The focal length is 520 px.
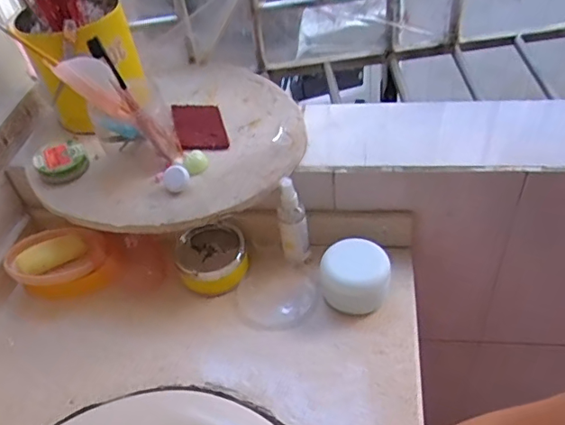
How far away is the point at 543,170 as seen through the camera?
0.668 metres

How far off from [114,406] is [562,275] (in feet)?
2.250

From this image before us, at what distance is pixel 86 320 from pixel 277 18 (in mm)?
592

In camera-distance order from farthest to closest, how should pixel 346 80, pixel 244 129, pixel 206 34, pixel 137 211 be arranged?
pixel 346 80
pixel 206 34
pixel 244 129
pixel 137 211

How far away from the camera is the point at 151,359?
2.170 feet

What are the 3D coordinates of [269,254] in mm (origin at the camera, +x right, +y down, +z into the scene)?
(-19, 61, 764)

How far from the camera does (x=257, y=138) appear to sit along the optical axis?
751 millimetres

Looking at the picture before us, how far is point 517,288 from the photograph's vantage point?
2.770ft

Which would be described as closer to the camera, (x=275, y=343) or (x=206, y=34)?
(x=275, y=343)

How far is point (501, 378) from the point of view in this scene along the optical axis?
96.2cm

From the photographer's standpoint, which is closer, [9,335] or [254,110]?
[9,335]

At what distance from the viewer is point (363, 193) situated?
0.717 meters

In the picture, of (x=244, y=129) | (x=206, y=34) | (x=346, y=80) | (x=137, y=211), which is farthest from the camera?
(x=346, y=80)

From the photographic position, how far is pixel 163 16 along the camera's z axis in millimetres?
906

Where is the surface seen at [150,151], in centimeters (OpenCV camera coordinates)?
(-18.5, -8.6, 73.3)

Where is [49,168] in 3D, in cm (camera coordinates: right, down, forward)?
(-31.3, -5.9, 70.3)

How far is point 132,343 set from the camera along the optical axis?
2.225ft

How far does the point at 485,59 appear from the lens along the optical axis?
39.13 inches

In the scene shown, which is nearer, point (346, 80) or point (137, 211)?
point (137, 211)

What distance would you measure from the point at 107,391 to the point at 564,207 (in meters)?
0.651

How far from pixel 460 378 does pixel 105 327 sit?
0.657 metres

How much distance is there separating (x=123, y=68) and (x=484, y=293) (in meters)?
0.679

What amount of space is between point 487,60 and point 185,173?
659 mm
